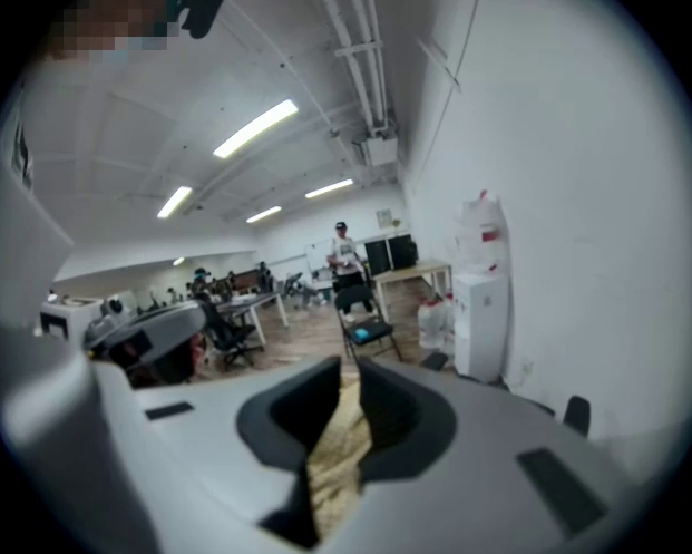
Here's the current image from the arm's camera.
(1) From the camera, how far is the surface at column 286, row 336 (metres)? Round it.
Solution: ~2.7m
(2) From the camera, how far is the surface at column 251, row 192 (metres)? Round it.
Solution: ~3.9m
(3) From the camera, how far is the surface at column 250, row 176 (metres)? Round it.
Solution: ~3.2m
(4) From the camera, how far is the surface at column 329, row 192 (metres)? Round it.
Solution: ~5.0m
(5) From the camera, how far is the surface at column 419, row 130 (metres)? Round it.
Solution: ~1.5m
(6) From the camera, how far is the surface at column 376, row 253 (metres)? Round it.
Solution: ~2.2m
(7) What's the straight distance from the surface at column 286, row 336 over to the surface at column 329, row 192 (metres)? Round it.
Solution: ~4.4m
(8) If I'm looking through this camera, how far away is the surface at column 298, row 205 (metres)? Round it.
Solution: ~5.2m
